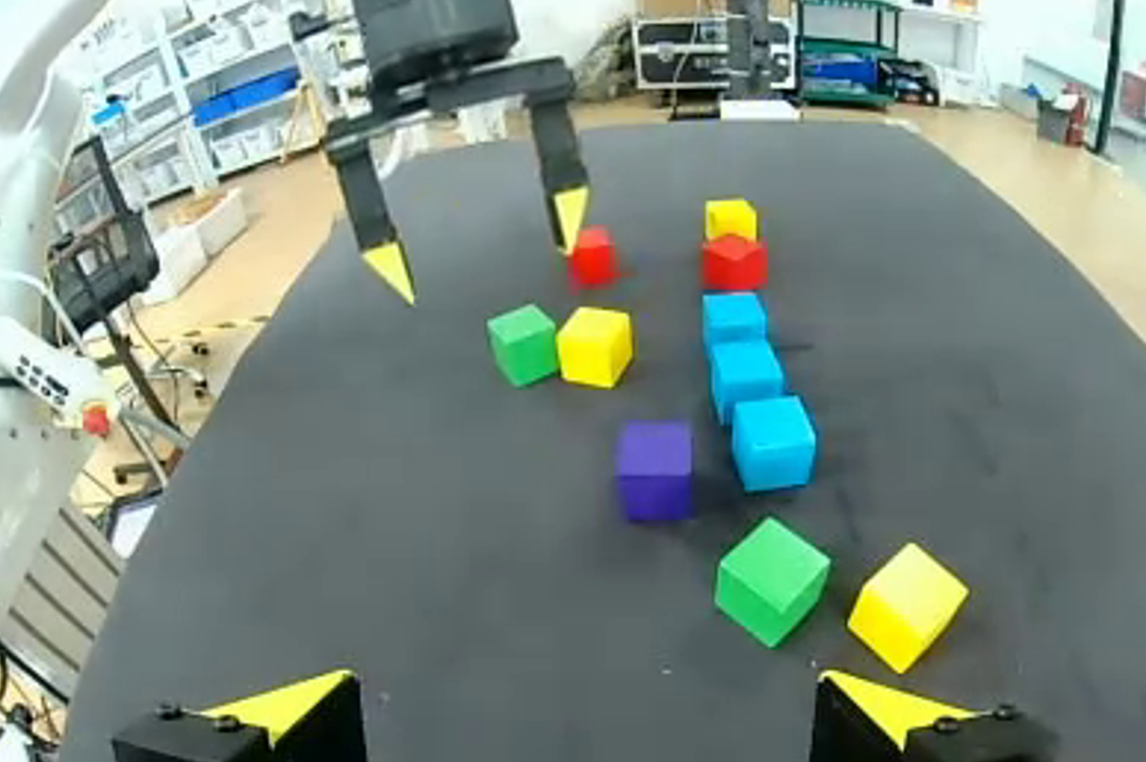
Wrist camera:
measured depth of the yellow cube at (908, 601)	19.6 cm
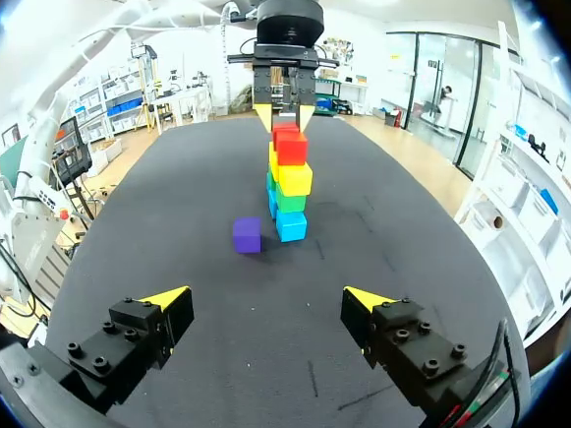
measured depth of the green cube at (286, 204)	24.0 cm
